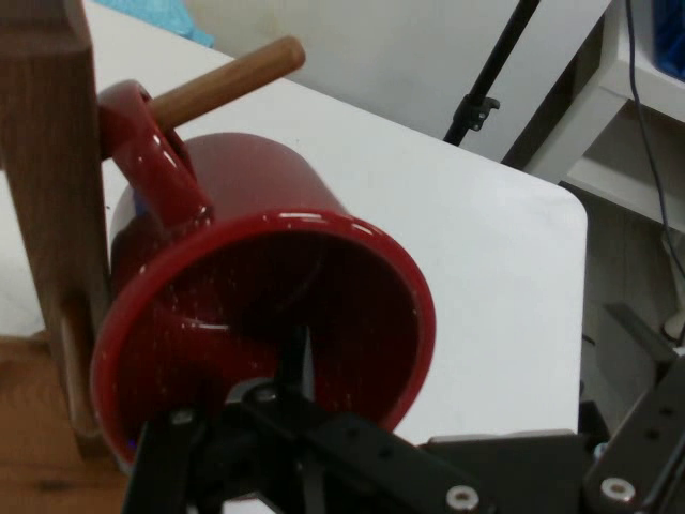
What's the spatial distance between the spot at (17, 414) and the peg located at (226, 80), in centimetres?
28.6 centimetres.
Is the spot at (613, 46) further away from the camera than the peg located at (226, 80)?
Yes.
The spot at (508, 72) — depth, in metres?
0.997 metres.
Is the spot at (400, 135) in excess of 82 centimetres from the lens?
No.
